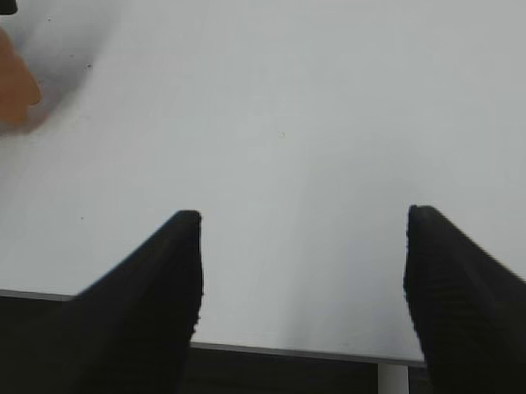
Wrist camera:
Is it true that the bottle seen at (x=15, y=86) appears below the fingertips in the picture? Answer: No.
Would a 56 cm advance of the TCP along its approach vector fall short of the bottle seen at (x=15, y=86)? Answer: No.
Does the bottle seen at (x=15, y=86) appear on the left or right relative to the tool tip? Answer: Left.
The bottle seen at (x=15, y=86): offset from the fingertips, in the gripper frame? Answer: Left by 23.2 cm / down by 4.5 cm / forward by 28.1 cm.
